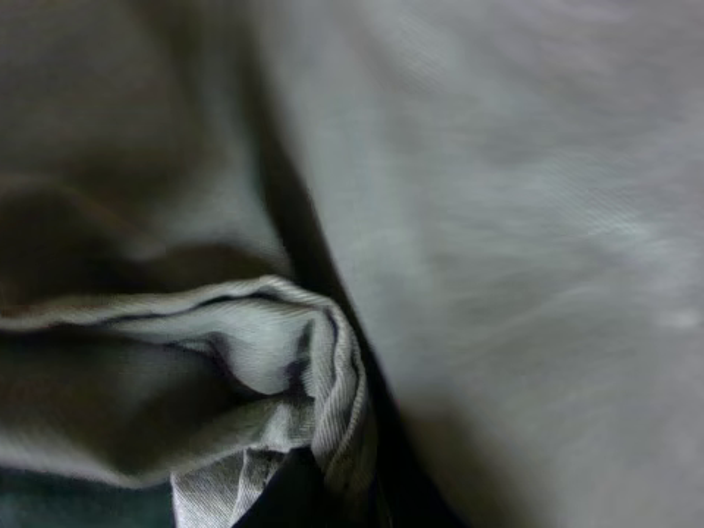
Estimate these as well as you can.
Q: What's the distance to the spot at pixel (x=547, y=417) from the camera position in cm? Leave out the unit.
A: 11.6
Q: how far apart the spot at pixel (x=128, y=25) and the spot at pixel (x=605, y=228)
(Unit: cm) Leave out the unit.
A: 12.9
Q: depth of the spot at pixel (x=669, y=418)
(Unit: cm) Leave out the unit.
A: 12.3
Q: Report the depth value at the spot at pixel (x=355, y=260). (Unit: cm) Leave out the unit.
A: 11.0
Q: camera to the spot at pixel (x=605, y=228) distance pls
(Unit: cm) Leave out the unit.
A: 12.1
